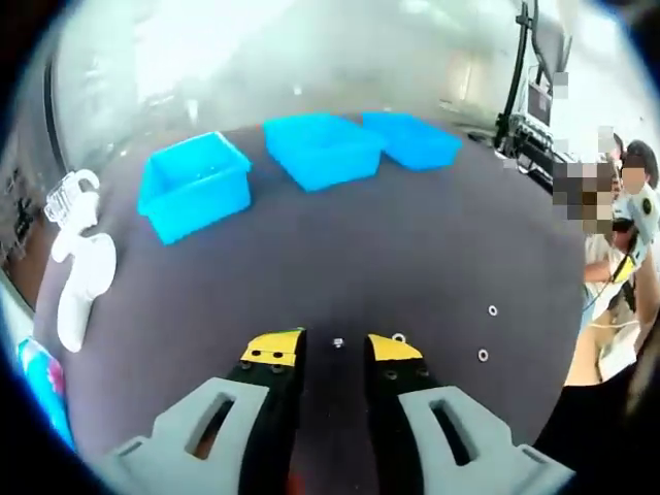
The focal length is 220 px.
How do point (291, 356) and the dark counter @ (413, 257) compare, which is closer to the camera? point (291, 356)
Tell me the distance from the viewpoint to point (252, 100). 420 millimetres
How far into the scene is point (393, 204), counting from the camera? 252 millimetres
How far off is point (456, 354) from the dark counter @ (413, 257)? 97 millimetres
Please report the distance between the lens and point (162, 344). 112 millimetres
Range to point (324, 319)? 148 millimetres
For the log: distance between point (291, 356) and point (252, 100)? 544 millimetres
